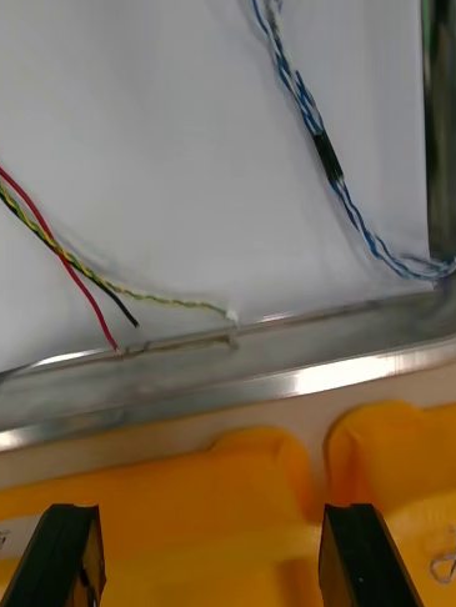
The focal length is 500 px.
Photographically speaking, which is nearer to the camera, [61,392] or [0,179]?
[0,179]

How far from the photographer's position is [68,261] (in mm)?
193

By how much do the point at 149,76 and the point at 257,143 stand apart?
4.6 cm

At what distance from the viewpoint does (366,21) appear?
169 millimetres

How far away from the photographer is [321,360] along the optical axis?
190 mm

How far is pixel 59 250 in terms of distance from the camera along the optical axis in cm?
19.0

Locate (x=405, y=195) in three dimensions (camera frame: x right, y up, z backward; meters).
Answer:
(0.070, 0.043, -0.195)

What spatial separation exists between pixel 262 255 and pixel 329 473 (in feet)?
0.391

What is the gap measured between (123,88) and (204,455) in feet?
0.530

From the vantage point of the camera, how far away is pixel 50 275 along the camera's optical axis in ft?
0.640

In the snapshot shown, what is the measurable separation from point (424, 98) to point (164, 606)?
0.285 m

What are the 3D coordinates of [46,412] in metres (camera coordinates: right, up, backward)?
(-0.071, -0.043, -0.193)

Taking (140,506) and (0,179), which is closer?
(0,179)

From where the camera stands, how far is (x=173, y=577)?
0.178 metres

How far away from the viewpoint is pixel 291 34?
0.552 feet

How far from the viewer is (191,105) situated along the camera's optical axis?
17.5cm

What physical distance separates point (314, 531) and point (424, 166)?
5.56 inches

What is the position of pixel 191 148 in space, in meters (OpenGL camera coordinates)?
(-0.014, 0.058, -0.181)

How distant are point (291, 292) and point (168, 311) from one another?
0.052 meters

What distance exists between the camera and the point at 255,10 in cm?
16.4
